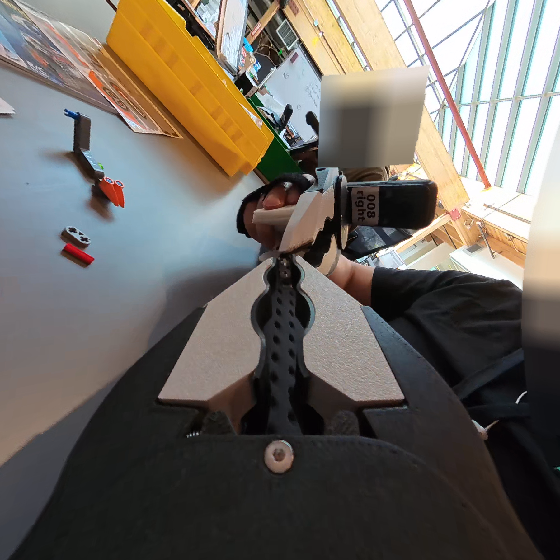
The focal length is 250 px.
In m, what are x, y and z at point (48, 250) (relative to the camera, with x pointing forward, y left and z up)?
(0.150, 0.134, 0.017)

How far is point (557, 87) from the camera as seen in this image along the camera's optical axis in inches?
164.94

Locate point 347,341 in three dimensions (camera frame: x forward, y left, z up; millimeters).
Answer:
(80, -22, -20)

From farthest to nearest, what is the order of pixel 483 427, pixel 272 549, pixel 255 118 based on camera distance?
pixel 255 118, pixel 483 427, pixel 272 549

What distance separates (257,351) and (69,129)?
0.904 feet

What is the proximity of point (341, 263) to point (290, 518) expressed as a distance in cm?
46.5

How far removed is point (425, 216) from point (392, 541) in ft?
0.80

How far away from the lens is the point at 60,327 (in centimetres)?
13.2

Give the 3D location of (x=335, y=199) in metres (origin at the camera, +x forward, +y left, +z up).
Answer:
(0.226, -0.052, 0.073)

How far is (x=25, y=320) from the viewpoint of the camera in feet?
0.40

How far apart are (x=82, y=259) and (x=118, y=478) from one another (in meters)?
0.15

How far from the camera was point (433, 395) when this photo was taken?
0.06 meters

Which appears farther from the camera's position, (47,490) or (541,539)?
(541,539)

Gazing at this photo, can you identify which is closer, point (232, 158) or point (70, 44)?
point (70, 44)

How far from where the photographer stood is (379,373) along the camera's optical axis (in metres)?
0.07

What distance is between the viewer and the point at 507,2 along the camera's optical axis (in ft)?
14.61

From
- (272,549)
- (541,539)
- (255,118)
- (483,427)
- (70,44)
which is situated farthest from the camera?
(255,118)

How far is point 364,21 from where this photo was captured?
15.124ft

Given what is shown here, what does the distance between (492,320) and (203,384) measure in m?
0.40

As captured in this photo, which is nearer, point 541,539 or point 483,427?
point 541,539

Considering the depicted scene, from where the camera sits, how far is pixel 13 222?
5.71 inches

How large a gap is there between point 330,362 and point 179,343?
0.05 m

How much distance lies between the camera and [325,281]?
0.11 metres
